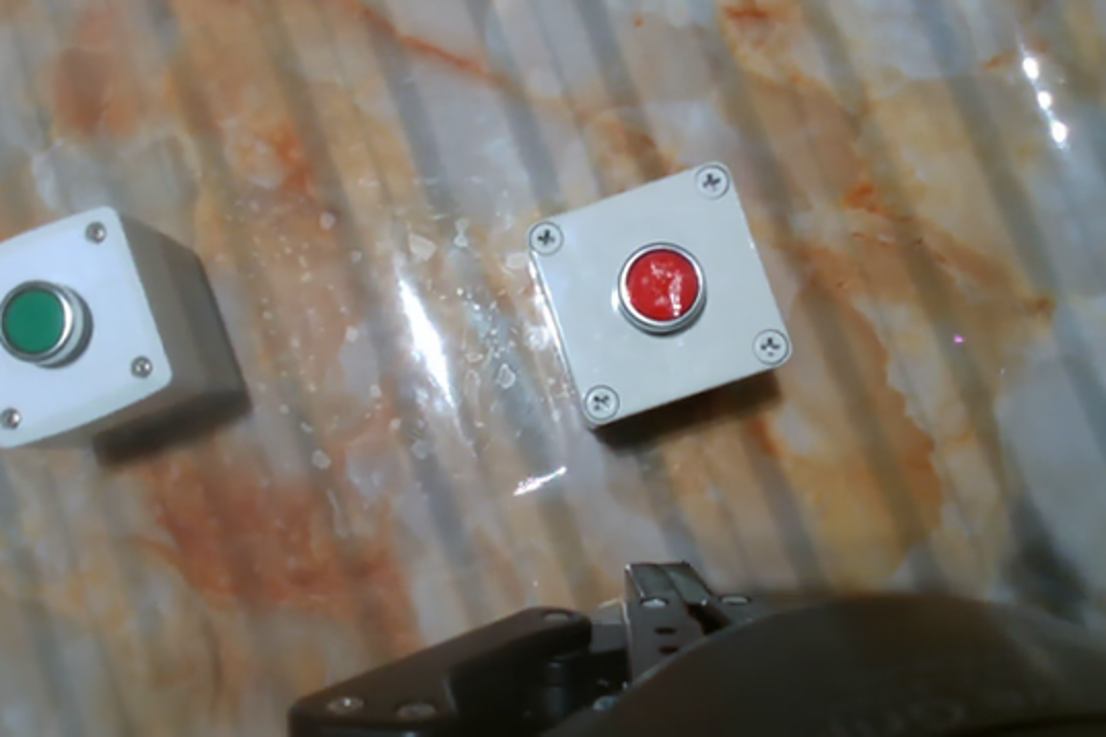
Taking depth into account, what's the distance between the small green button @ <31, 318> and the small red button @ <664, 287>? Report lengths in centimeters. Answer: 22.1 cm
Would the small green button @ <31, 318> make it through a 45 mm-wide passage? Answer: Yes
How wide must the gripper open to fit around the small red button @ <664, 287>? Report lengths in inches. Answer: 1.0 in
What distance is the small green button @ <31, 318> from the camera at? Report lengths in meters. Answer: 0.330 m
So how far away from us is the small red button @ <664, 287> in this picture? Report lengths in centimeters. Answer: 30.6 cm
